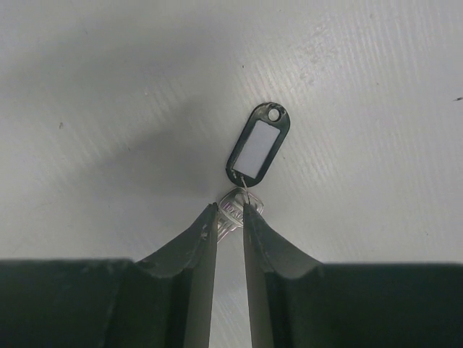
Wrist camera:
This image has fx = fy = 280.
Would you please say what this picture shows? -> It shows a dark tag with a pale insert and a shiny metallic item on a light grey surface, with dark gripper fingers at the bottom.
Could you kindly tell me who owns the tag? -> Sorry, the photo can't show that.
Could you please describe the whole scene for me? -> A dark key tag with a pale label insert lies on a light grey, slightly marked surface, with a small shiny metallic item next to it. Dark gripper fingers reach in from the bottom of the view, close to the metallic item.
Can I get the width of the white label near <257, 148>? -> Around 13 mm, I'd say.
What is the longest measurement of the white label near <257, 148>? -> Approximately 29 mm.
